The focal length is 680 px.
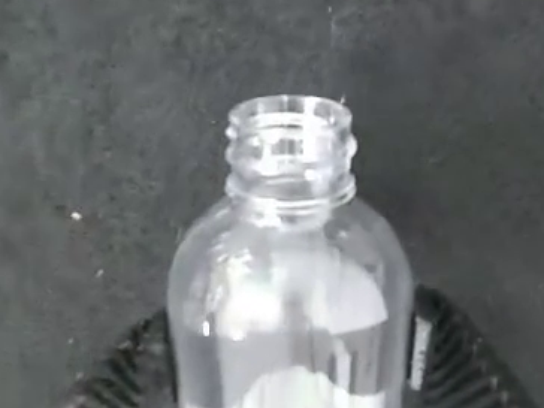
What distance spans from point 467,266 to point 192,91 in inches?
2.55

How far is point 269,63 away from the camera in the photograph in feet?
0.408

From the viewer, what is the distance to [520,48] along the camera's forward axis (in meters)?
0.116

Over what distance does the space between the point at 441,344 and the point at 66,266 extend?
0.277ft

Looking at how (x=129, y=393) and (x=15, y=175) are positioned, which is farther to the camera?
(x=15, y=175)

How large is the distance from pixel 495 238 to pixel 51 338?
0.104 meters

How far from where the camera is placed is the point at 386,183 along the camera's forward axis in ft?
0.430

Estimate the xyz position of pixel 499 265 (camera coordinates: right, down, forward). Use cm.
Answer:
(4.6, 1.2, 13.5)

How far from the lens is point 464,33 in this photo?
0.117 m

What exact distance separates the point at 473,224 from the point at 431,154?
1.7 centimetres

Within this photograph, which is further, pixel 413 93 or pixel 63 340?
pixel 63 340

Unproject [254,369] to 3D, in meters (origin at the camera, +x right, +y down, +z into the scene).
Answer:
(-0.003, 0.027, 0.111)

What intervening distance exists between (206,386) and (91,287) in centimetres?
5.1

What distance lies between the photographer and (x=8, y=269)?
15.5 cm

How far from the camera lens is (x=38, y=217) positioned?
148 millimetres

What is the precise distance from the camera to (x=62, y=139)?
13.8 cm

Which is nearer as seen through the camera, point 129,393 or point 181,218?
point 129,393

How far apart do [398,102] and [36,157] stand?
7.3 centimetres

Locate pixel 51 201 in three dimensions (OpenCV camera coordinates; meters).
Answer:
(-0.046, 0.000, 0.145)

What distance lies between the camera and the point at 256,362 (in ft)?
0.363

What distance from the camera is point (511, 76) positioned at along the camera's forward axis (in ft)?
0.388
